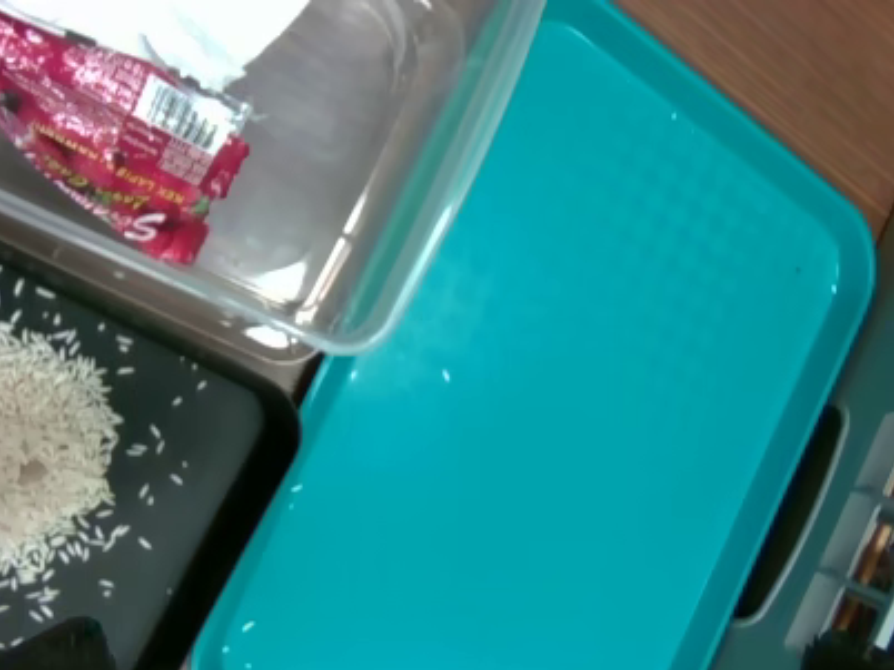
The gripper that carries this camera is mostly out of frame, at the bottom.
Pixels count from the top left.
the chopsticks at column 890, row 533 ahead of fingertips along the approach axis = 0.27 m
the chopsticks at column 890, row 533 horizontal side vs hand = right
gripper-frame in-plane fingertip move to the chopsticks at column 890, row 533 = right 0.25 m / down 0.18 m
